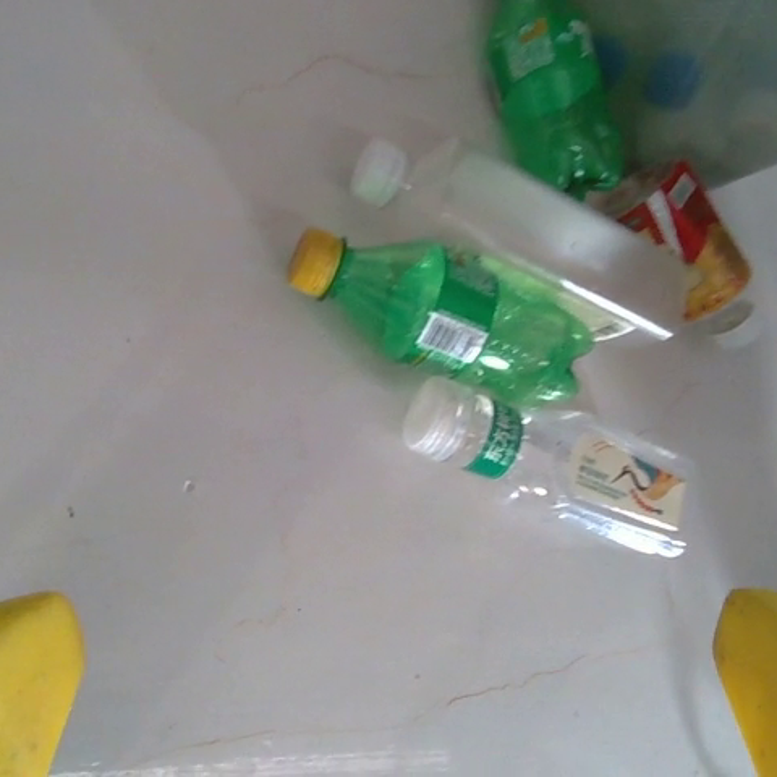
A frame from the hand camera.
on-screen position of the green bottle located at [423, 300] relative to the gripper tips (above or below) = above
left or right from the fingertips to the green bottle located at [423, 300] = right
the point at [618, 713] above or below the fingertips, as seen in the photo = below
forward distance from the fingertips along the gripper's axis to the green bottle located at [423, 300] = 21 centimeters
